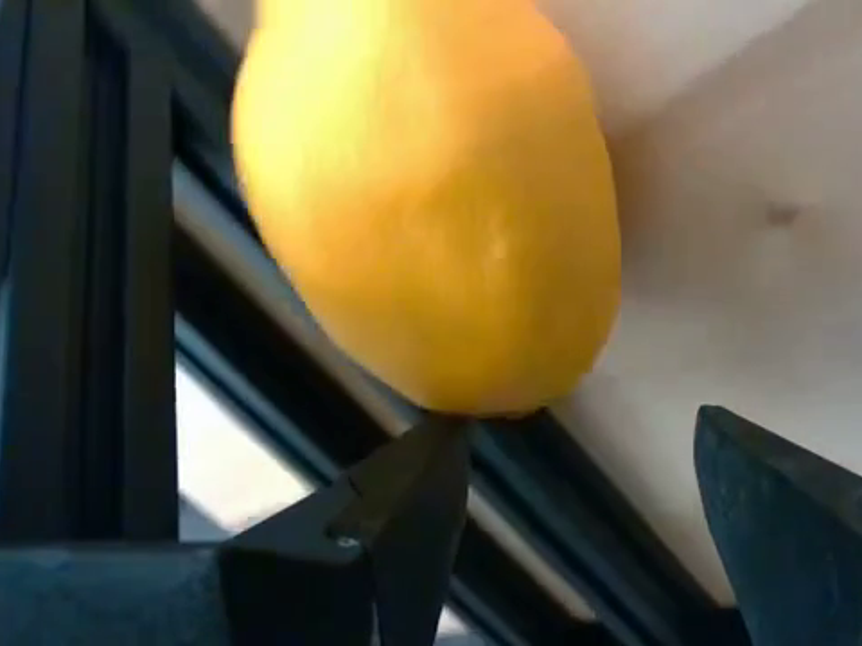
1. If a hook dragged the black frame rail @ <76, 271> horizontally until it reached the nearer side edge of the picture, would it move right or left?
Left.
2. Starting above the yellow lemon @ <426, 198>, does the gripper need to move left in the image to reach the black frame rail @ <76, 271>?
Yes.
